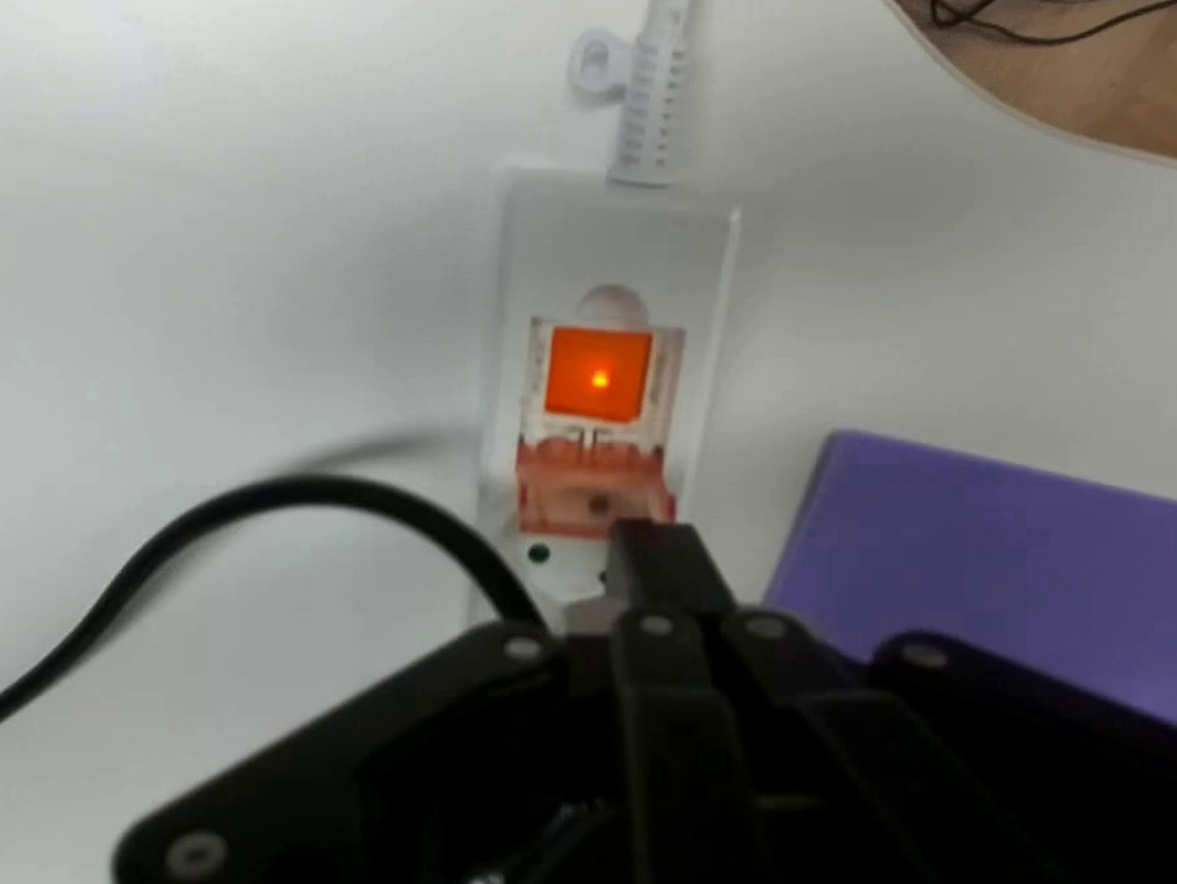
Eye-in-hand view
**Question:** How much distance separates the camera from the red-orange switch? (Unit: centimetres)
**Answer:** 20.6

**Question:** I need the width of the red-orange switch. (Unit: centimetres)
**Answer:** 2.1

